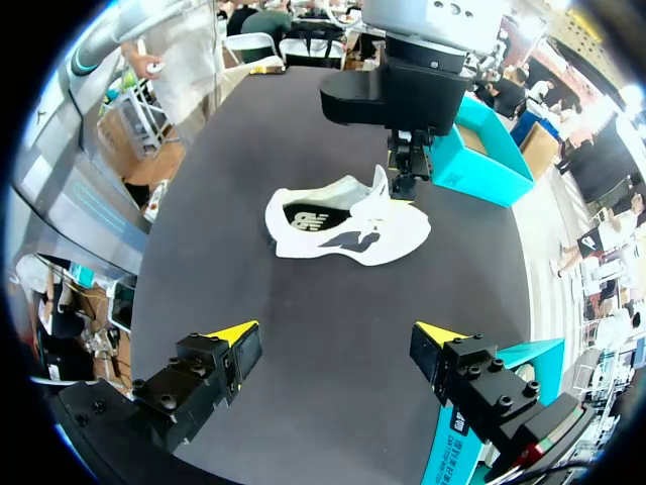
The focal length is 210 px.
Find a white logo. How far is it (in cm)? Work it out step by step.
Location: (306, 221)
Endpoints: (294, 220), (322, 223)
Size in the image = √((322 - 294)² + (223 - 220)²) = 28 px
Real size ≈ 4.7 cm
Distance = focal length × real size / size in the image = 210 × 4.7 / 28 = 35.2 cm
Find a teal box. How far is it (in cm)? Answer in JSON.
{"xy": [499, 177], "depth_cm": 39.3}
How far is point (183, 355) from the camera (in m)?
0.064
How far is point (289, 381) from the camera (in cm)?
29.2
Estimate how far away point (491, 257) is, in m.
0.428
